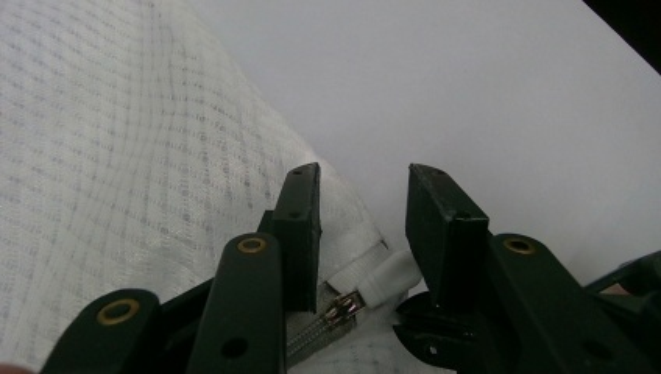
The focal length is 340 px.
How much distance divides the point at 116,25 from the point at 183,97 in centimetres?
4.6

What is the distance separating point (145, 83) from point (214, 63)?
1.19 inches

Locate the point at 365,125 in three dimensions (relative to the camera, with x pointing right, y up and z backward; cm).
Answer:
(1.7, 3.1, -16.9)

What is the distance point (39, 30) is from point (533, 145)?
248 mm

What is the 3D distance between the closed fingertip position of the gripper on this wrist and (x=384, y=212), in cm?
4.6

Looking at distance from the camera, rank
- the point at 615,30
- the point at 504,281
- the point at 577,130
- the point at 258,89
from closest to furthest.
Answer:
1. the point at 504,281
2. the point at 258,89
3. the point at 577,130
4. the point at 615,30

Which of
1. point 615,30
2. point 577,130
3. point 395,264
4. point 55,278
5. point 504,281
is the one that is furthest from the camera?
point 615,30

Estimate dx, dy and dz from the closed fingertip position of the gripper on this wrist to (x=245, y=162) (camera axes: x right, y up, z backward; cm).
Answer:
(-4.4, 1.7, -2.3)

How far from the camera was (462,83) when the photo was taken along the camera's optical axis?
196 mm

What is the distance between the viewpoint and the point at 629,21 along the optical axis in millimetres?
264

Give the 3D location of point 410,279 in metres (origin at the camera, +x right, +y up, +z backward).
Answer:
(0.022, -0.025, -0.092)

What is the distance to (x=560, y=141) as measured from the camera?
0.665 ft

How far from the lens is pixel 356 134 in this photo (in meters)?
0.166

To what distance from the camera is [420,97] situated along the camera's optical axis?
18.4 cm

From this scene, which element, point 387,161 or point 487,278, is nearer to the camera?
point 487,278

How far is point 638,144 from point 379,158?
0.186 metres

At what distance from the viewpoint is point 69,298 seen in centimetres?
10.8

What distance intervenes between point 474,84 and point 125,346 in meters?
0.206

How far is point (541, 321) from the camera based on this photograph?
2.05 inches

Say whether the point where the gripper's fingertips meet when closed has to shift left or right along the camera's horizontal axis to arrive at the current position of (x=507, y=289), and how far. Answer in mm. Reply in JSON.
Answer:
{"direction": "right", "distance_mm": 23}

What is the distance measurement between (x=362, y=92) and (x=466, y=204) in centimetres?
11.1

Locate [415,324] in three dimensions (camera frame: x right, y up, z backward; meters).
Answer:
(0.023, -0.037, -0.091)

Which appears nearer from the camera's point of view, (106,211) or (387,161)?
(106,211)

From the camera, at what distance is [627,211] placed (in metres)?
0.199

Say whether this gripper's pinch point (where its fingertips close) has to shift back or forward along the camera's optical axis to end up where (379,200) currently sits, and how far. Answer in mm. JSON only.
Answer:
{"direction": "forward", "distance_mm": 45}

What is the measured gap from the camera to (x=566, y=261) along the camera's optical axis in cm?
17.6

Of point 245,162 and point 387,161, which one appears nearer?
point 245,162
